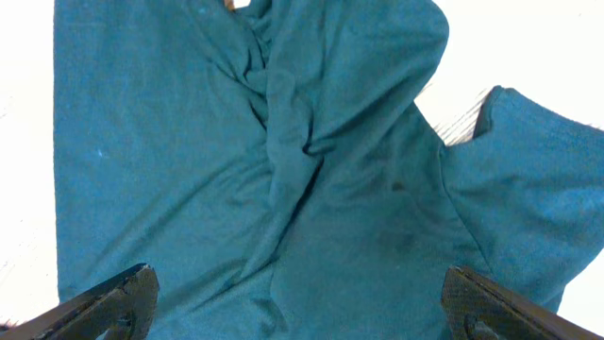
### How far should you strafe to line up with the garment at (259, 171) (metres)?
0.038 m to the left

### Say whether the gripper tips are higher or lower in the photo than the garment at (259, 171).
lower

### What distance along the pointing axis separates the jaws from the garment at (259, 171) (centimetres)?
about 18.3 cm

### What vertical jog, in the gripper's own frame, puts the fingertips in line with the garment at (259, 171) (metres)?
0.048 m down

